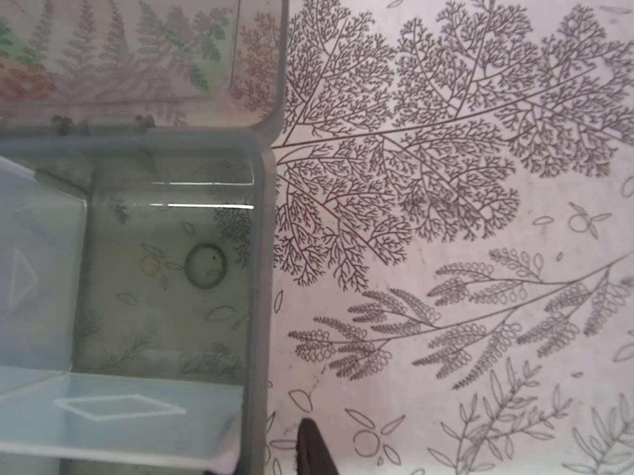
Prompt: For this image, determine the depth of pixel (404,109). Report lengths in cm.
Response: 13.6cm

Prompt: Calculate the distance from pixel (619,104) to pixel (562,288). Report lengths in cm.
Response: 6.3cm

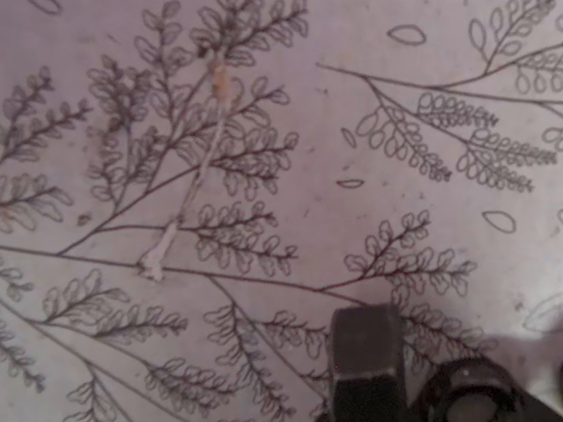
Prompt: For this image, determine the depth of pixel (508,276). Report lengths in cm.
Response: 9.1cm

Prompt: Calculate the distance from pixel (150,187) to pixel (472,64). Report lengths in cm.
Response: 6.2cm

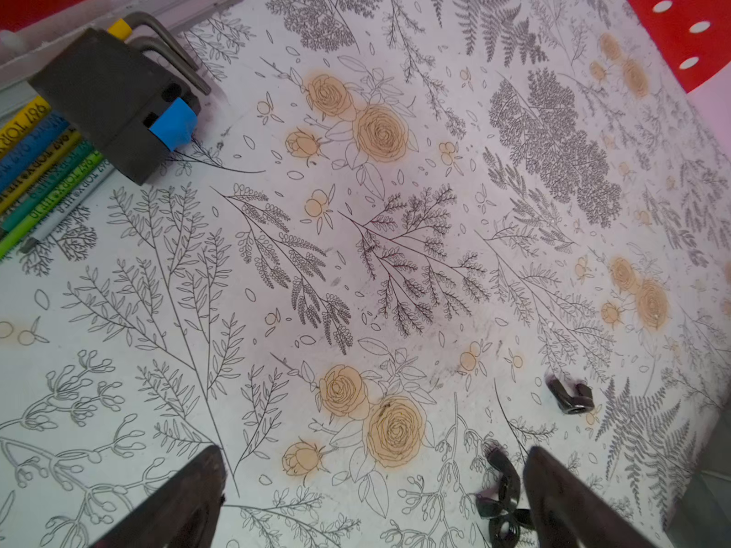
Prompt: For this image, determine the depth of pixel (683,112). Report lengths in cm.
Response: 33.5cm

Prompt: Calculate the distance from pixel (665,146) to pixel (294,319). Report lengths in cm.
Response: 41.0cm

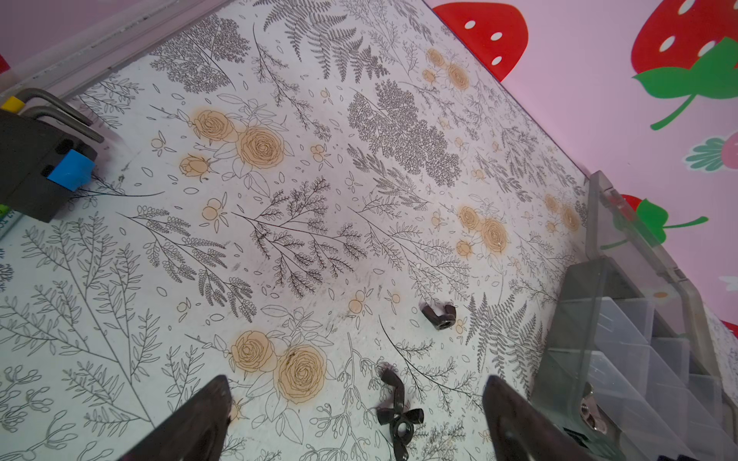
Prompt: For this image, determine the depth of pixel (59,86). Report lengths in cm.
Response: 19.9cm

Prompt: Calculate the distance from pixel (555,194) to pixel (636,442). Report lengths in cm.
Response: 30.3cm

